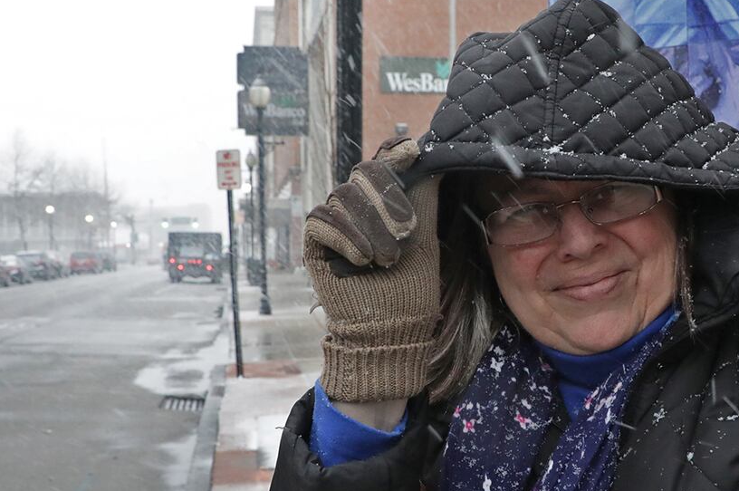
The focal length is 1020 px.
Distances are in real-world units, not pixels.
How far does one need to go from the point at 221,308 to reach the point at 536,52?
2812 cm

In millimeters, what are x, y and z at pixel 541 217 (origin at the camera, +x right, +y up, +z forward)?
(273, 44, 1617)

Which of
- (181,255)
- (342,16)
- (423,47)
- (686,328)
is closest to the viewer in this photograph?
(686,328)

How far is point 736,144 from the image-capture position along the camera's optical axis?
1547mm

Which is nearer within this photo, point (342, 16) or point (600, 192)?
point (600, 192)

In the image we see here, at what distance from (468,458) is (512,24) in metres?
27.4

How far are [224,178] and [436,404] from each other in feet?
45.8

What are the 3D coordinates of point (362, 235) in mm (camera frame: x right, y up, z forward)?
(-9, 13, 1525)

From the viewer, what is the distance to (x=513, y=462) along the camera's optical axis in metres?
1.53

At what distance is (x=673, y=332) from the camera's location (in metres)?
1.46

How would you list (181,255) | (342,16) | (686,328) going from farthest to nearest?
(181,255)
(342,16)
(686,328)

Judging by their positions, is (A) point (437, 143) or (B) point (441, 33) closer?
(A) point (437, 143)

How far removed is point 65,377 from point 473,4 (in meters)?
17.2

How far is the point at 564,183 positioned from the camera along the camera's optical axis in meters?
1.59

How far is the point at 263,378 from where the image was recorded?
1272 centimetres

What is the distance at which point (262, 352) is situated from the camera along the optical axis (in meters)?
15.7

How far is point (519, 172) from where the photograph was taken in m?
1.48

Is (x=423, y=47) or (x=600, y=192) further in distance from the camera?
(x=423, y=47)

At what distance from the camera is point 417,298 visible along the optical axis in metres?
1.63

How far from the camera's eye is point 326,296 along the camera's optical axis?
1.60 meters

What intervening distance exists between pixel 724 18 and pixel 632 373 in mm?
2673

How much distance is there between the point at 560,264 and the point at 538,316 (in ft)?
0.34

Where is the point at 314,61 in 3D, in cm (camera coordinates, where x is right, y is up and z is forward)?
(-185, 631, 3596)
